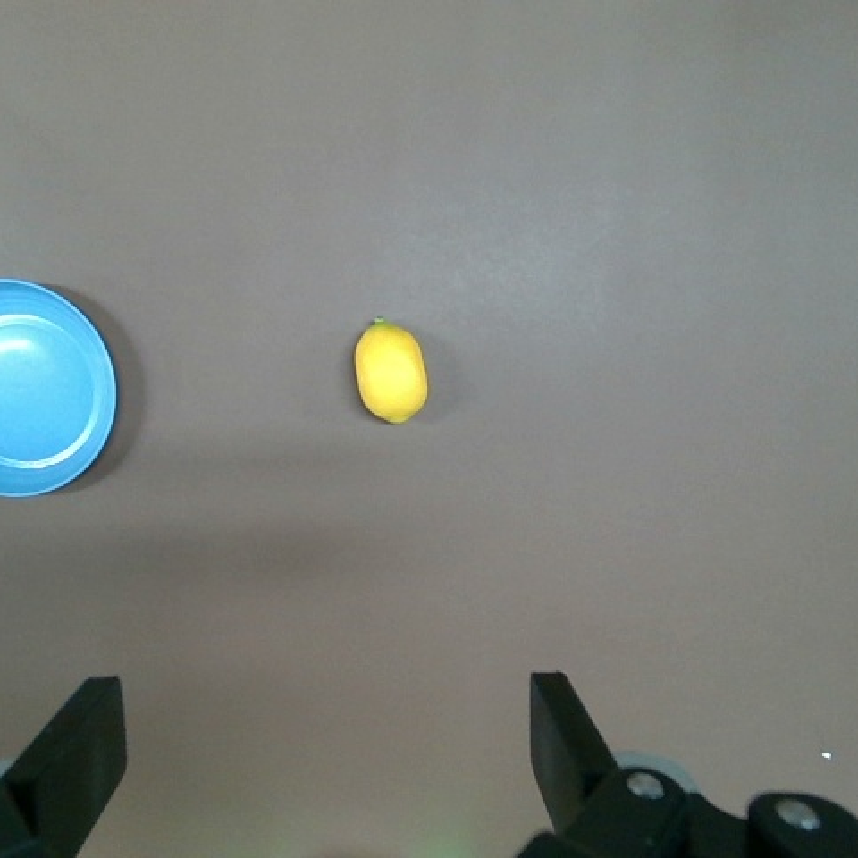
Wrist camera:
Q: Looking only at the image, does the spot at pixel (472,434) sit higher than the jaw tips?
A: yep
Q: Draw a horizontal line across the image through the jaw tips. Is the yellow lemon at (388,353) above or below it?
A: above
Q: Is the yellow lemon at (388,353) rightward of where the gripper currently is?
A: yep
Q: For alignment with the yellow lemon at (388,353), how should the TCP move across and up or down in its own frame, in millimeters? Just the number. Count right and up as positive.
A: 27, 77
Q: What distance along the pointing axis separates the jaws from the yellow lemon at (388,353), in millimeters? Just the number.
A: 421
